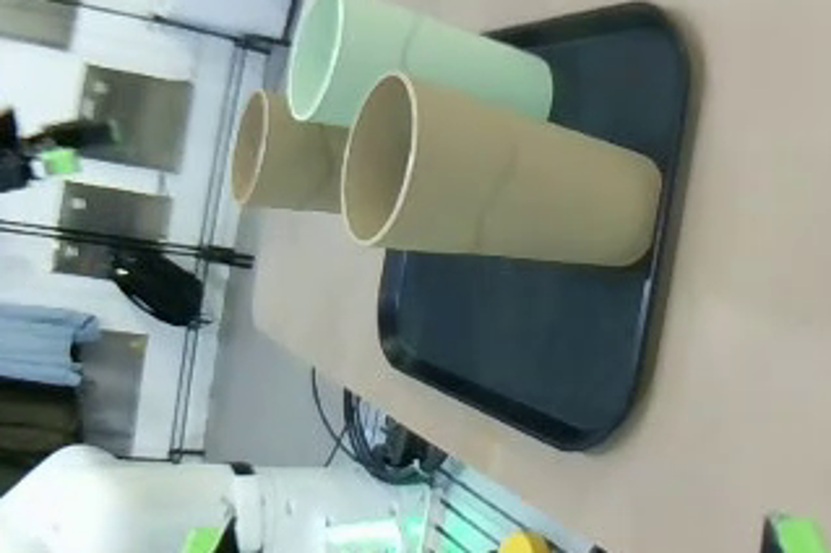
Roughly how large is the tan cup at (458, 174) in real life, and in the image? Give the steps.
Physical size ≈ 16.6 cm
Edges: (348, 152), (655, 213)
Size in pixels = √((655 - 348)² + (213 - 152)²) = 313 px
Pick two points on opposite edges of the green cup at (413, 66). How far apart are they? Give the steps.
Physical size ≈ 17.0 cm
Edges: (292, 49), (550, 86)
Size in pixels = √((550 - 292)² + (86 - 49)²) = 261 px
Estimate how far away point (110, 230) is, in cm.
400.0
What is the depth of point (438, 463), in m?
0.976
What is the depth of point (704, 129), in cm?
48.8
